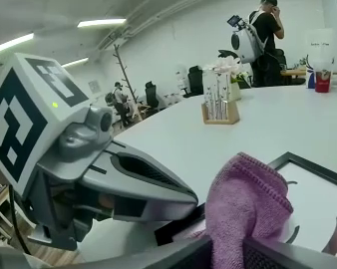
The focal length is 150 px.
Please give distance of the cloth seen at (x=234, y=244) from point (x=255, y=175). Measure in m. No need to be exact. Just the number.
0.06
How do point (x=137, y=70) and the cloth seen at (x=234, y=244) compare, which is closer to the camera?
cloth seen at (x=234, y=244)
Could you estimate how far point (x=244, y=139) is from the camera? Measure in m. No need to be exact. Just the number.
0.28
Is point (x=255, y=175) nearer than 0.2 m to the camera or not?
yes
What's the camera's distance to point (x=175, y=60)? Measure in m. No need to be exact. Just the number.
4.53
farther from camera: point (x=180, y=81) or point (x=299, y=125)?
point (x=180, y=81)
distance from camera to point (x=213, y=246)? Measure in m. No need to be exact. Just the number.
0.08
